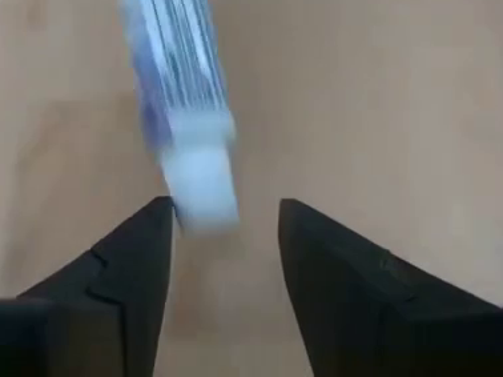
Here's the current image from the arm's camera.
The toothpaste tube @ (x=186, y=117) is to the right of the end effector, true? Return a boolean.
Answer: false
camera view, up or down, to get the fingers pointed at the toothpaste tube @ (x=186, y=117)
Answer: up
